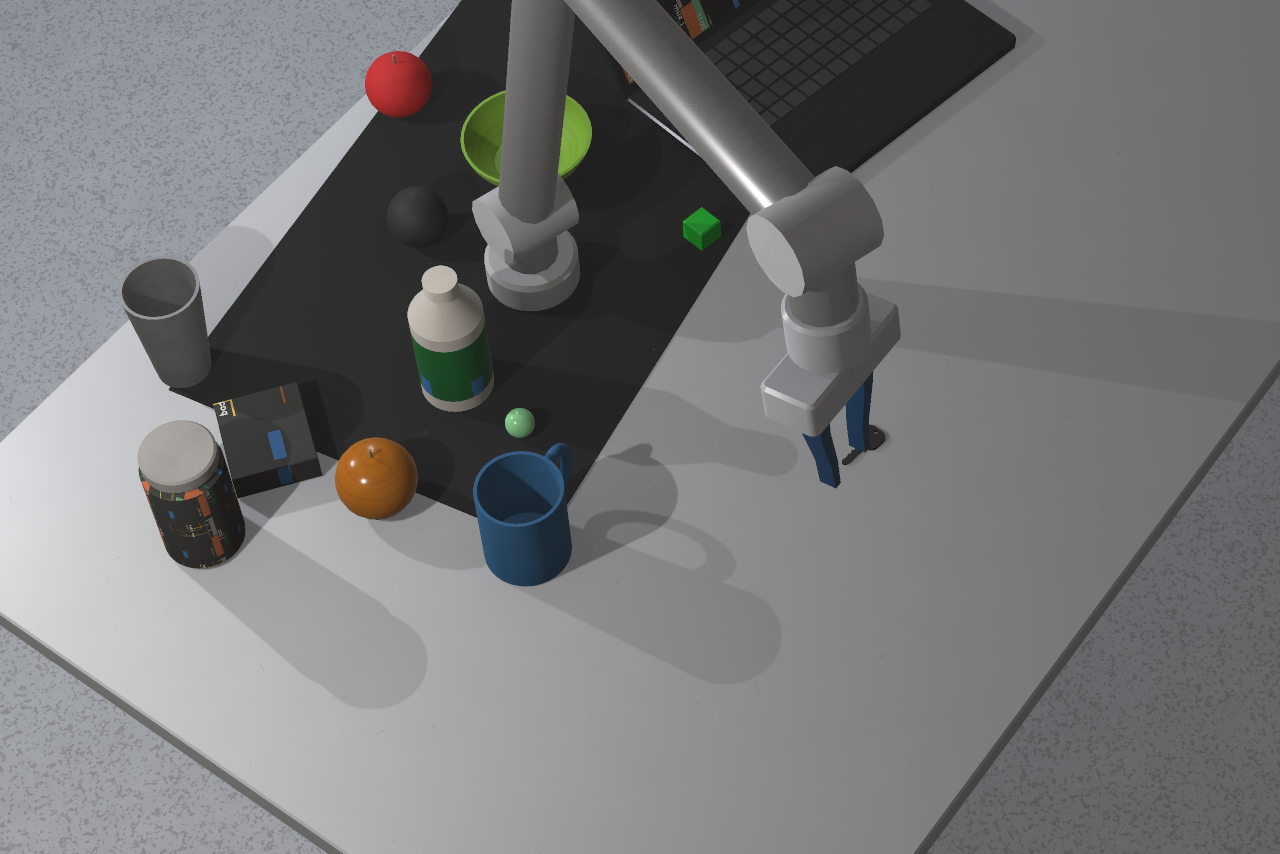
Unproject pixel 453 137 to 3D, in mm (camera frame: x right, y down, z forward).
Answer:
(-177, -275, 2457)

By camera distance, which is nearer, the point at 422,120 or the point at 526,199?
the point at 526,199

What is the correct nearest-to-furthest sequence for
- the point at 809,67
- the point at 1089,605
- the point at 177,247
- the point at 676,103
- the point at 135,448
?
1. the point at 676,103
2. the point at 1089,605
3. the point at 135,448
4. the point at 809,67
5. the point at 177,247

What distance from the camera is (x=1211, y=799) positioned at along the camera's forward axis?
270.4cm

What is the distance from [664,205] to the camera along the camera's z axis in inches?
94.31

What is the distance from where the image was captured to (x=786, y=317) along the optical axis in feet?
6.02

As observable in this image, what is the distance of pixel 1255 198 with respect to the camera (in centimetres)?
236.7

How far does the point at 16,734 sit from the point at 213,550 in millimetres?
764

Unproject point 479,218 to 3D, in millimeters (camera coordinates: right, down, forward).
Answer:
(-141, -184, 2281)

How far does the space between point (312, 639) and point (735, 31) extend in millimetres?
756

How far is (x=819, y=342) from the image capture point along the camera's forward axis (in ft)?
5.99

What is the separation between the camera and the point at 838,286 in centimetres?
179.7

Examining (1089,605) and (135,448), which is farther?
(135,448)

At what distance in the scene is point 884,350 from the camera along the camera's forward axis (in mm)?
1894

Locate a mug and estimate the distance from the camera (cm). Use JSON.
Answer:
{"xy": [525, 501], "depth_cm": 218.6}

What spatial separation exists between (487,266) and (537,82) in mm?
310

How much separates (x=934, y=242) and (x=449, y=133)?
1.556 feet

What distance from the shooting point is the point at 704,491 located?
2210 millimetres

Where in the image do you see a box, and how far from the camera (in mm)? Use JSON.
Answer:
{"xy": [267, 440], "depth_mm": 2227}
